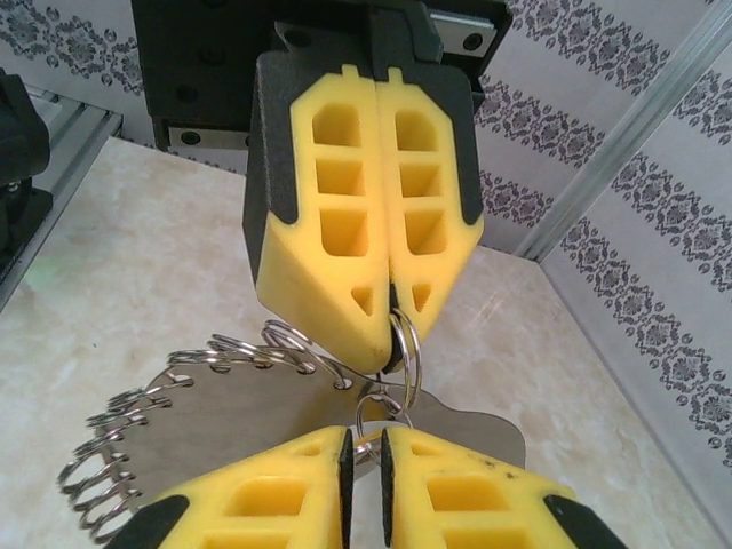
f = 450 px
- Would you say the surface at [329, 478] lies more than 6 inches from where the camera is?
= no
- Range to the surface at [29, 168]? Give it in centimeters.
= 31.1
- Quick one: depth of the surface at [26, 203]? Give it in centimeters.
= 40.5
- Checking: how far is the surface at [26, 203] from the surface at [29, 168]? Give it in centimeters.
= 12.1
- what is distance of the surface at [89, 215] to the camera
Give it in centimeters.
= 44.4
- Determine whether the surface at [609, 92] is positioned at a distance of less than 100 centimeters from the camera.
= yes
